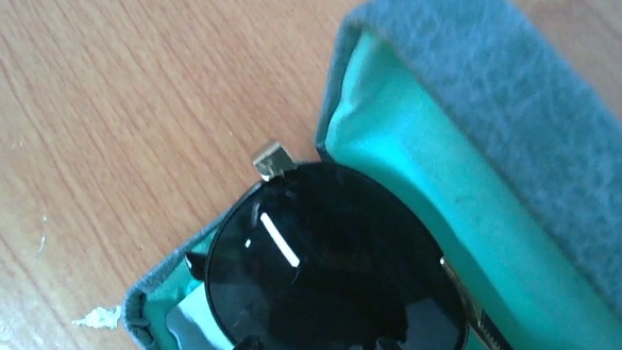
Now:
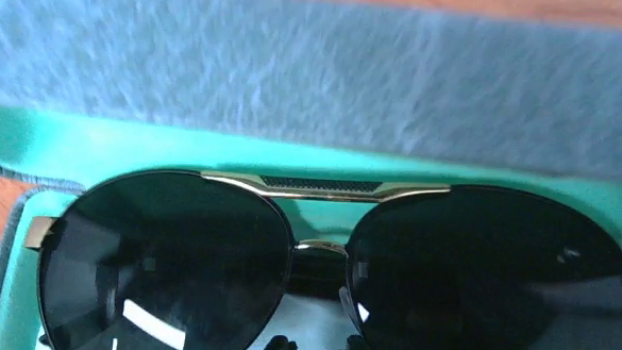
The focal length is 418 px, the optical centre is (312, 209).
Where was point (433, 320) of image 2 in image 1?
out of view
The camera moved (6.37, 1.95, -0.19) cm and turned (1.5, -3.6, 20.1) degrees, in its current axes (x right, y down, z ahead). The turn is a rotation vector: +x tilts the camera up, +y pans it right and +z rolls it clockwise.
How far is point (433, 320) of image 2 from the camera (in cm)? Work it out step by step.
Same point in image 1: out of view, so can't triangulate
Depth by eye ≈ 8.4 cm
